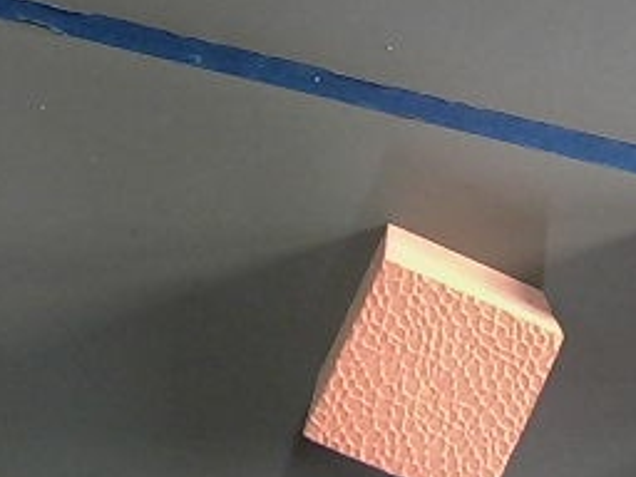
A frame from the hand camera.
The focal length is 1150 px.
[request] What would you say the width of the orange cube is in cm?
[reply] 6.2 centimeters or so.
